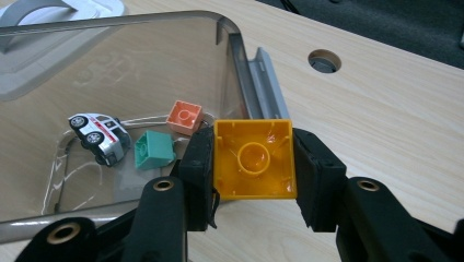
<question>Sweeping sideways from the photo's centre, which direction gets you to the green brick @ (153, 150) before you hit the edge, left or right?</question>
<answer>Left.</answer>
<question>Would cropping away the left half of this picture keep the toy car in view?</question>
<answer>No.</answer>
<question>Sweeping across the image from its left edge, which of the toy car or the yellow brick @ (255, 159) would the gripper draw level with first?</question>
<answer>The toy car.</answer>
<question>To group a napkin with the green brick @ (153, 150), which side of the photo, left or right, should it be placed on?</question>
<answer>Left.</answer>
